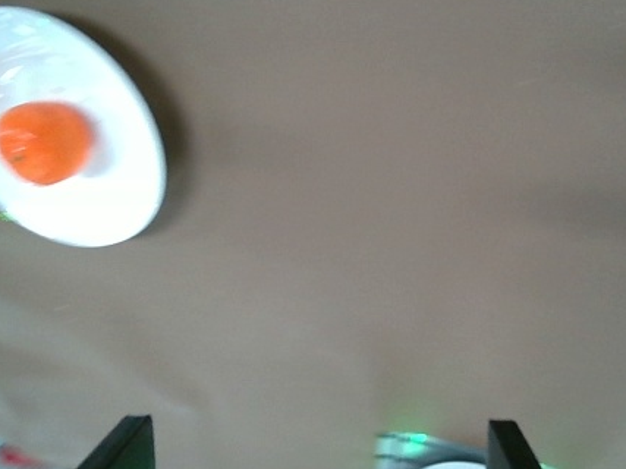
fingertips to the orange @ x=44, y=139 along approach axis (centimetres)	33
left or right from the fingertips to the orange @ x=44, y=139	left
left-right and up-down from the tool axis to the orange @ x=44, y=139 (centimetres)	26 left; 10 up
